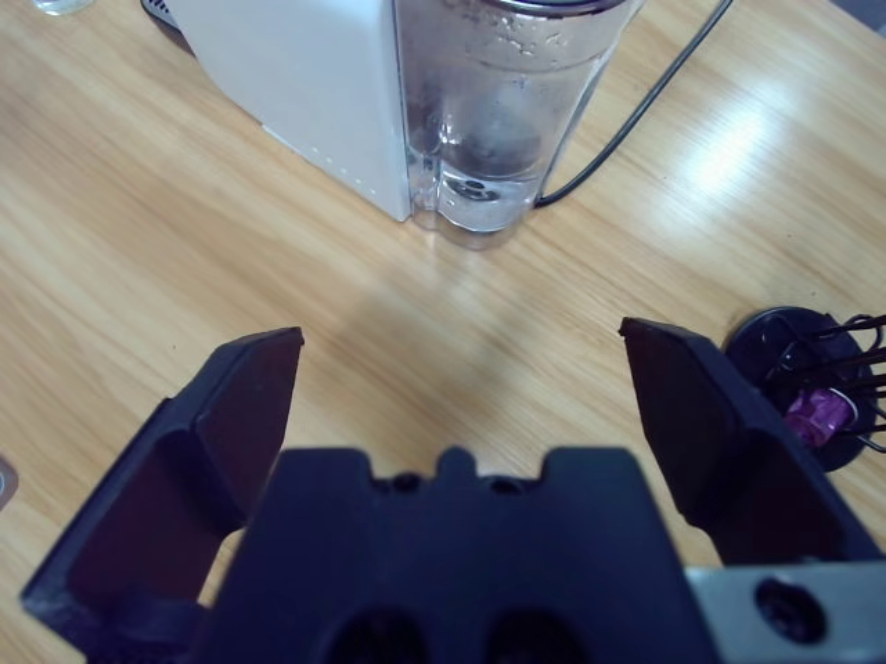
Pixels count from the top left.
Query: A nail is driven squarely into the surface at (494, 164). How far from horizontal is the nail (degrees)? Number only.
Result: 1
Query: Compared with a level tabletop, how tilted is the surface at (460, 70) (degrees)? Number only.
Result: 85
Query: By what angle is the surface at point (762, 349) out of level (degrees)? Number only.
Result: 3
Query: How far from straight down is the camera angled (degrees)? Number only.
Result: 14
